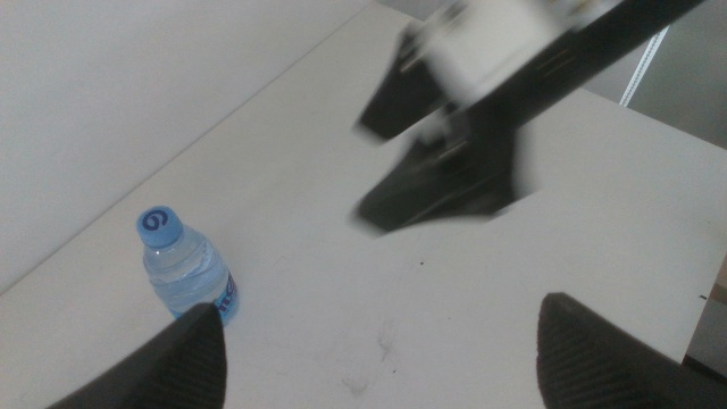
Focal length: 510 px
1. Distance of the point at (524,39) from the lens?
1: 20.3 centimetres
2: 69.7 centimetres
3: 37.6 centimetres
4: 10.9 centimetres
1
2. What distance separates the point at (656,277) from the camera?
1: 54.9 centimetres
2: 37.8 centimetres
1
3. Depth estimate for the bottle at (186,267), please.
1: 43.9 centimetres
2: 69.1 centimetres
1
4. What's nearer the camera in this picture, the point at (471,184) or the point at (206,143)?
1: the point at (471,184)
2: the point at (206,143)
1
5. Tell me which of the point at (496,307) and the point at (281,93) sits nearer to the lens.
1: the point at (281,93)
2: the point at (496,307)
2
6. Under 92 centimetres from the camera, the point at (14,350)?
1: No
2: Yes
2
